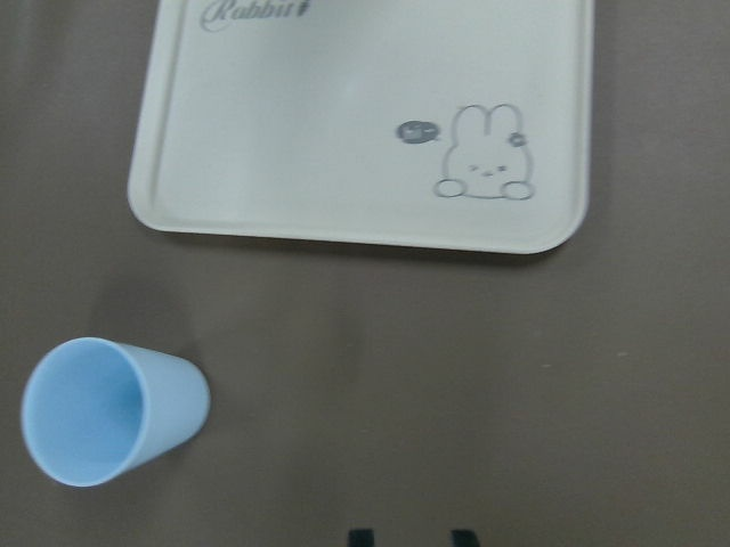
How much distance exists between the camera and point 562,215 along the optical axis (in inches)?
12.42

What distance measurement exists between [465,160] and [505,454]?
18.1 cm

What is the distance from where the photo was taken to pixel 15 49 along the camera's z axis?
44.0 cm

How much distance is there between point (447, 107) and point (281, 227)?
0.136 m

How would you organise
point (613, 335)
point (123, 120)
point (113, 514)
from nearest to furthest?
point (613, 335) < point (113, 514) < point (123, 120)

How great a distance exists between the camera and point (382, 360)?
0.328m

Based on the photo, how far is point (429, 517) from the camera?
1.006 ft

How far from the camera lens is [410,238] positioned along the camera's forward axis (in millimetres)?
334

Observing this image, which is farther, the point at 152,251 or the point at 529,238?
the point at 152,251

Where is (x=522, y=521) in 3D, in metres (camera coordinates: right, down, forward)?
(0.088, 0.140, 0.296)

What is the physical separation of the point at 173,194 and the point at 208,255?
0.182 feet

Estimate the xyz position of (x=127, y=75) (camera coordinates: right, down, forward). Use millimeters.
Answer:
(-186, -153, 409)

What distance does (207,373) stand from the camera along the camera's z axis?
353 mm

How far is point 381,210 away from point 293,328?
0.096m

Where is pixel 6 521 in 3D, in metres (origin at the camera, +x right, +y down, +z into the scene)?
(-0.253, 0.176, 0.368)

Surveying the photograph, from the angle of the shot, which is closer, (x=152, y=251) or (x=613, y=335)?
(x=613, y=335)

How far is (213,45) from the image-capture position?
39.6cm

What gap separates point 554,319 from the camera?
31.0 cm

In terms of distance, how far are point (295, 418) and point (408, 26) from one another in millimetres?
273

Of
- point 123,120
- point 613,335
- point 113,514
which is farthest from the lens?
point 123,120

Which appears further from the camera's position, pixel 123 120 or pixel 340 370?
pixel 123 120

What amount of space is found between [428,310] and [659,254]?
0.137 metres

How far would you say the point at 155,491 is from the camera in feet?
1.138
